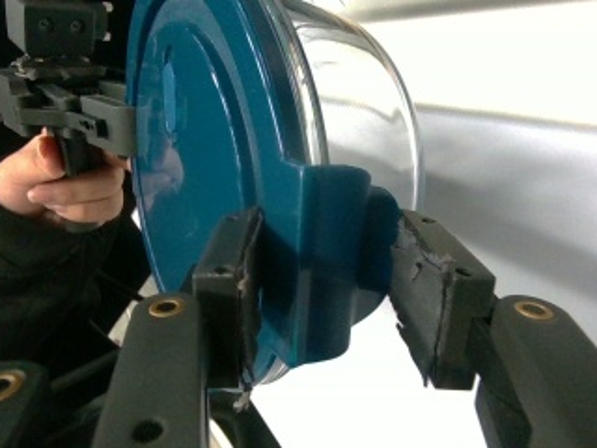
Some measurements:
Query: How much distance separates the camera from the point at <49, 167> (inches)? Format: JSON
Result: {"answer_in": 9.0}
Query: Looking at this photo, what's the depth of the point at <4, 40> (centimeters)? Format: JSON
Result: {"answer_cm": 94.8}
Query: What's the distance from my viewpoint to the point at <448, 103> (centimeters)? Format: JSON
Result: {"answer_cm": 28.2}
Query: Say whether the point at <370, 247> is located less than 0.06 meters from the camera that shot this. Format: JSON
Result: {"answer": false}
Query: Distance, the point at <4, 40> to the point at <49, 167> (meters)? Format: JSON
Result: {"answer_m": 1.006}
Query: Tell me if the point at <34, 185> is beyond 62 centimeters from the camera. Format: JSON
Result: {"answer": false}
